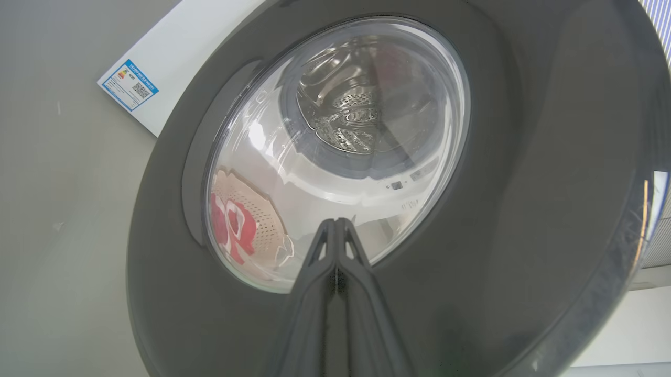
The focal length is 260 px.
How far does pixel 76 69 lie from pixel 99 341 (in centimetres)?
53.1

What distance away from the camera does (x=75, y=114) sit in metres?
0.484

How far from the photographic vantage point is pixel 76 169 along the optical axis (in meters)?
0.467

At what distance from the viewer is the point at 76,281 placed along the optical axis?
421 millimetres

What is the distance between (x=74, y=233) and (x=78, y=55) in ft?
1.224

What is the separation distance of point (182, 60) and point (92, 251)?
38.5 centimetres

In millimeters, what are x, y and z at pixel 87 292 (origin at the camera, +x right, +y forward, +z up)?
(-434, 431, -194)

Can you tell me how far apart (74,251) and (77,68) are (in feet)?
1.217

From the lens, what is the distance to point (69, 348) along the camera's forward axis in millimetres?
383

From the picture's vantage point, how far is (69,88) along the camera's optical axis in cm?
48.2

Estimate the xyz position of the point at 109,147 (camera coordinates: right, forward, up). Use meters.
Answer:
(-0.478, 0.530, 0.075)

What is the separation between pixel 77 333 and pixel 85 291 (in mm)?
67

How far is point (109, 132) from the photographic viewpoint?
0.532m

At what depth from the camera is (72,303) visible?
40.6 cm

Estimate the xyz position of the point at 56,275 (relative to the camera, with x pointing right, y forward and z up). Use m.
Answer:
(-0.459, 0.399, -0.153)

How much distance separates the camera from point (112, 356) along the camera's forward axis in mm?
431

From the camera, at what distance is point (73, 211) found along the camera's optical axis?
44.6 cm

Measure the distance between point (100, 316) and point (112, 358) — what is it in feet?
0.256
